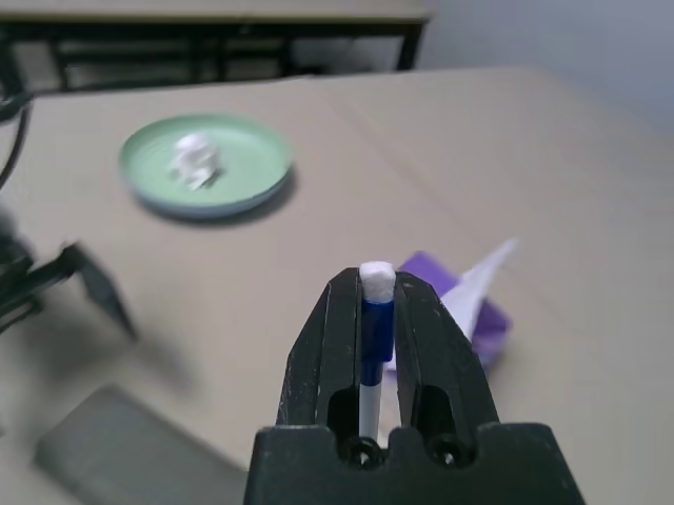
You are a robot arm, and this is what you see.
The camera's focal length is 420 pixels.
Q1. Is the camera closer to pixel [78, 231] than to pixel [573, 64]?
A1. yes

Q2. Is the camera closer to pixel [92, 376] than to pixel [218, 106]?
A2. yes

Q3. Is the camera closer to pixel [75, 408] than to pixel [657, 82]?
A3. yes

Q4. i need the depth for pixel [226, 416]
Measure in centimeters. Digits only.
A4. 28.6

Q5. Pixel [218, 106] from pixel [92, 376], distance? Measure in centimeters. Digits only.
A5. 46.3

